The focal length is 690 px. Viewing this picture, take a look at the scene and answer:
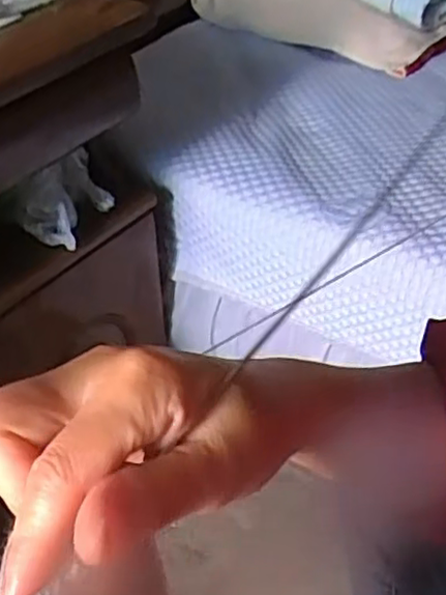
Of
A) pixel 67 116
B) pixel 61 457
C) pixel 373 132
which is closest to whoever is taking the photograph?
pixel 61 457

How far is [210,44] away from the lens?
3.890ft

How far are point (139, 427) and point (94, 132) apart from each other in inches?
23.74

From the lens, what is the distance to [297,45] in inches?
43.50

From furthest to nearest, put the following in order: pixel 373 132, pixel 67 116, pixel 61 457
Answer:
pixel 373 132 > pixel 67 116 > pixel 61 457

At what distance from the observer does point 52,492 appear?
0.198 m

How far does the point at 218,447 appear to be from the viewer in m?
0.226

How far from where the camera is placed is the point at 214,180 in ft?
2.801

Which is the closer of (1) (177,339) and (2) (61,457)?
(2) (61,457)

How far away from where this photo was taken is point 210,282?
36.54 inches

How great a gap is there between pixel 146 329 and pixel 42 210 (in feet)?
0.884

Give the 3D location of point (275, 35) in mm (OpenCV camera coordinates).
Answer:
(82, -405, 1127)

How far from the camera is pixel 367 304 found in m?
0.770

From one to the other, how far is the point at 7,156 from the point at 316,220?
0.332 m

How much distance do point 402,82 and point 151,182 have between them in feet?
1.352

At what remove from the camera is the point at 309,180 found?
83.2 centimetres

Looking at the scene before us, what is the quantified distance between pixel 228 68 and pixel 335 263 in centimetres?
53.9

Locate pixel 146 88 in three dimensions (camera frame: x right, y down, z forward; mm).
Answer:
(-129, -344, 1192)

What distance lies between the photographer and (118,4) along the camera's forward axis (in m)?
0.719

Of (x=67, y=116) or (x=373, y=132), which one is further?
(x=373, y=132)

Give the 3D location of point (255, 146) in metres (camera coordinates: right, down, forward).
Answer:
(0.040, -0.187, 0.891)

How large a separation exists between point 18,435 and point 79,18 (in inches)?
25.00

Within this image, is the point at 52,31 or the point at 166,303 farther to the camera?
the point at 166,303
